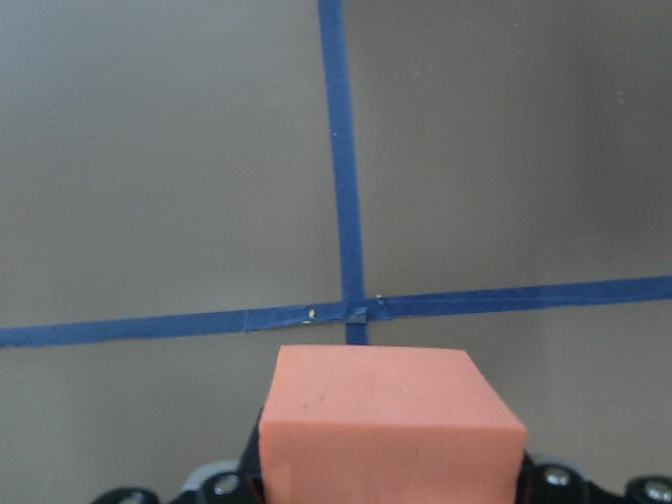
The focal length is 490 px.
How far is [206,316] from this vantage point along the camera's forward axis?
0.22 metres

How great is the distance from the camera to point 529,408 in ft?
0.69

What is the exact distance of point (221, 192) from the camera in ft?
0.72

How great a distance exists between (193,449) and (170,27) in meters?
0.19

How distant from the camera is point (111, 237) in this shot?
0.740 ft

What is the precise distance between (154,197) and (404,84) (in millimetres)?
123

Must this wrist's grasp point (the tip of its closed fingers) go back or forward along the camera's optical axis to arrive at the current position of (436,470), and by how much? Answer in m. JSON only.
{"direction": "back", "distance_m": 0.047}

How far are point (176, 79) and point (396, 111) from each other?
0.330 ft

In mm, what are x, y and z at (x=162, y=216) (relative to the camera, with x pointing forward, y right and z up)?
(223, -80, 17)

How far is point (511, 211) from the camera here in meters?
0.21

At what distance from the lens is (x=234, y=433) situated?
8.71 inches

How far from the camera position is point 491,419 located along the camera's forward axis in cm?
12.0

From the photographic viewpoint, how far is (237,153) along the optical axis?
22.0 cm

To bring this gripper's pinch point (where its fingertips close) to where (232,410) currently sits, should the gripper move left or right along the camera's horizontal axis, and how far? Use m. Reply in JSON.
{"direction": "left", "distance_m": 0.060}

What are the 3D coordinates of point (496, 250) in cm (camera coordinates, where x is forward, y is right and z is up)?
(21.0, 6.9, 0.1)

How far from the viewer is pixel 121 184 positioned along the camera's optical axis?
0.23 m

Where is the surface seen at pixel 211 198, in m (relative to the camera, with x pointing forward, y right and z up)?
(0.221, -0.057, 0.025)

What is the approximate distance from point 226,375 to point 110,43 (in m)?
0.16

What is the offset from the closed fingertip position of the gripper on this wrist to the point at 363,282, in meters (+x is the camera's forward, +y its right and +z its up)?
(0.055, 0.000, 0.045)

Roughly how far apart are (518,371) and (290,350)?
108mm

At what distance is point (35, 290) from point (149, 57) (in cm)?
12.1

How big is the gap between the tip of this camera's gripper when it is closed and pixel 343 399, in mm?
44
